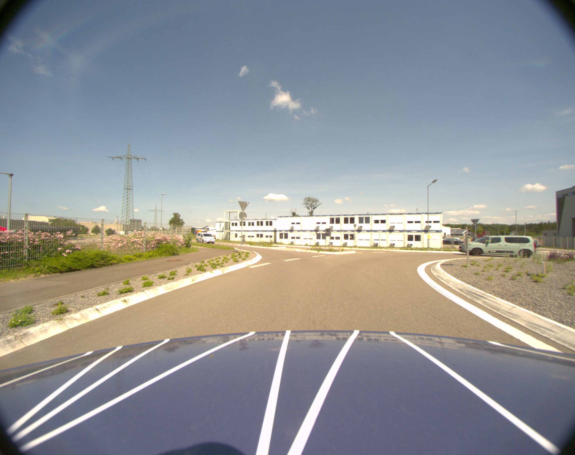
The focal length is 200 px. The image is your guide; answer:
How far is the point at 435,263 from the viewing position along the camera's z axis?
11209mm

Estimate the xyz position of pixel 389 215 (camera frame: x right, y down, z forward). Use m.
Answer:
(16.44, -2.24, 32.76)

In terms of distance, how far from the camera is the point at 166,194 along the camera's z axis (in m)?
32.6

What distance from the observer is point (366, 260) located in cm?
1283

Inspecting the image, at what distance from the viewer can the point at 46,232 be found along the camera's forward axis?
7059mm

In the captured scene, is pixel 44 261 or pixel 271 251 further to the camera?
pixel 271 251

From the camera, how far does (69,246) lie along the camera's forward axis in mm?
7829

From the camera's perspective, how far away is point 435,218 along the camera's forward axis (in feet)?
100

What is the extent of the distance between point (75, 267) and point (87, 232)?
1.82m

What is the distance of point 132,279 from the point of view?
683cm

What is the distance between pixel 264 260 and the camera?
12.4m

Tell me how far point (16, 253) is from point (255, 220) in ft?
142

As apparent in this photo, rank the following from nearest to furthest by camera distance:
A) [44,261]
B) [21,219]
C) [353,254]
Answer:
1. [21,219]
2. [44,261]
3. [353,254]

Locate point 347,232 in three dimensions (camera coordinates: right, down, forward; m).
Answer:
(10.16, 0.50, 35.15)

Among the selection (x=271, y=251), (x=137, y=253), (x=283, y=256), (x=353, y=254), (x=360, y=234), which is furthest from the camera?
(x=360, y=234)

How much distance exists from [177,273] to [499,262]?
52.6 feet

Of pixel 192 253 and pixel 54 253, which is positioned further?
pixel 192 253

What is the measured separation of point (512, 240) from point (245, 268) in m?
21.0

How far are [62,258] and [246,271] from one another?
22.0ft

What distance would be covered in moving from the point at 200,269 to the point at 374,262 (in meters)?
9.16

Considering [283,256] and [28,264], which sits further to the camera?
[283,256]

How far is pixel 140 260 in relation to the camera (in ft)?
35.0

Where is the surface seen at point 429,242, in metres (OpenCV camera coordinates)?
(21.47, 1.94, 30.71)
